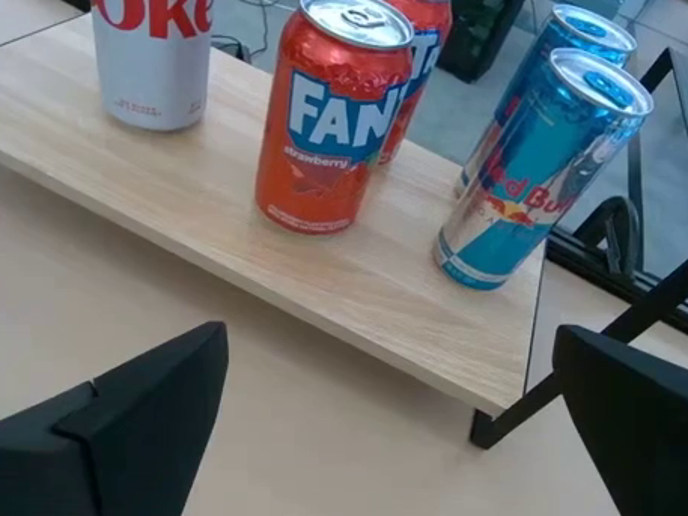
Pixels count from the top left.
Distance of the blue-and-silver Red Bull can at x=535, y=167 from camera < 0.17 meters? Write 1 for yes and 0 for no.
0
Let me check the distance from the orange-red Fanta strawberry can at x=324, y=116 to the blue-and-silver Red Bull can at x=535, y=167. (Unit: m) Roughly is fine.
0.11
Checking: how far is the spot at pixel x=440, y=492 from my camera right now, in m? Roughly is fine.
0.26
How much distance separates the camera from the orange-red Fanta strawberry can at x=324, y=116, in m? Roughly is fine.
0.22
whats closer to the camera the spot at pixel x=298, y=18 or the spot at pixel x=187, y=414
spot at pixel x=187, y=414
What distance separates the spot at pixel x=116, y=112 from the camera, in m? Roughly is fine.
0.30
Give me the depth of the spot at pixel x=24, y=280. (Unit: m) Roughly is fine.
0.28
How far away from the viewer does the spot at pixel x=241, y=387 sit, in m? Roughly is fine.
0.27
